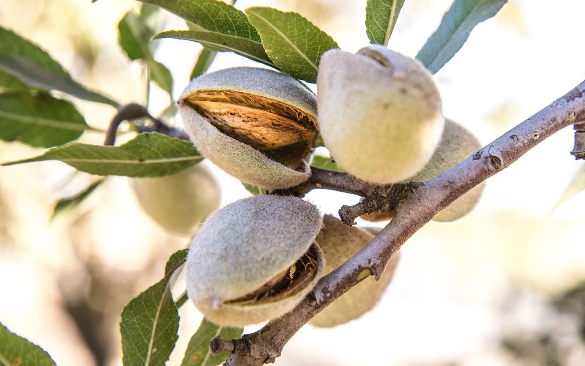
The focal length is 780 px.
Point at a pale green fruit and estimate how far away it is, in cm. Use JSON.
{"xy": [252, 124], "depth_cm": 20.8}
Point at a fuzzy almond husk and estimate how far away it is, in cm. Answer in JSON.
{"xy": [251, 257], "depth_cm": 17.7}
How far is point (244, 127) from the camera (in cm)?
20.7
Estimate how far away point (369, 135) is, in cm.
16.7
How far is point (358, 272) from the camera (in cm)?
19.2
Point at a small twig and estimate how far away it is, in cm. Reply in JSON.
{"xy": [330, 184], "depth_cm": 21.1}
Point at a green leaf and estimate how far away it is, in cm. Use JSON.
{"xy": [221, 43], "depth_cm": 21.2}
